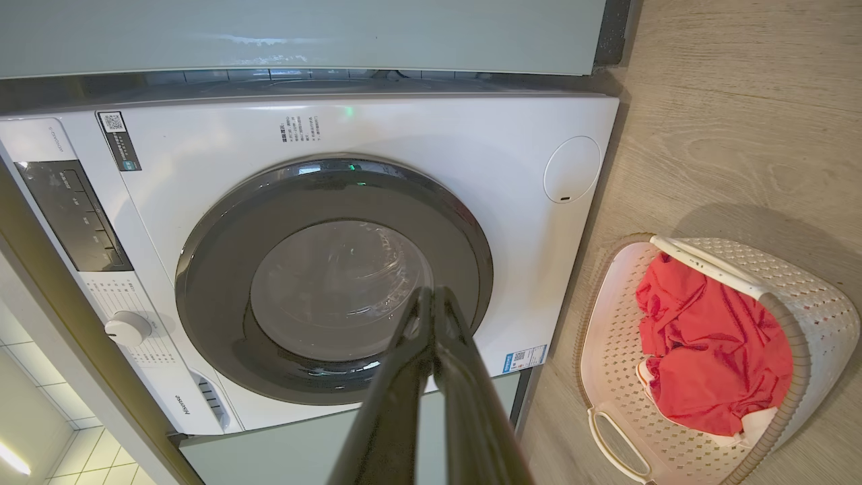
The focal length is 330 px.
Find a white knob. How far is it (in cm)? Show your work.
Position in the image: (127, 329)
Endpoints: (114, 314), (142, 342)
Apparent size = √((142 − 114)² + (342 − 314)²) = 40 px
True size ≈ 5.6 cm
Distance = focal length × true size ÷ apparent size = 330 × 5.6 ÷ 40 = 46.2 cm
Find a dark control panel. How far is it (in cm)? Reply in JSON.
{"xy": [71, 215], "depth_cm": 40.0}
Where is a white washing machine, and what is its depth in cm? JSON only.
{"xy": [223, 161], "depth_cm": 41.1}
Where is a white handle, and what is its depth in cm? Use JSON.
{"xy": [616, 437], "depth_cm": 45.7}
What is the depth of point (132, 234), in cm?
42.4
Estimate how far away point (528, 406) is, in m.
0.969
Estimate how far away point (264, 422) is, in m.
0.639
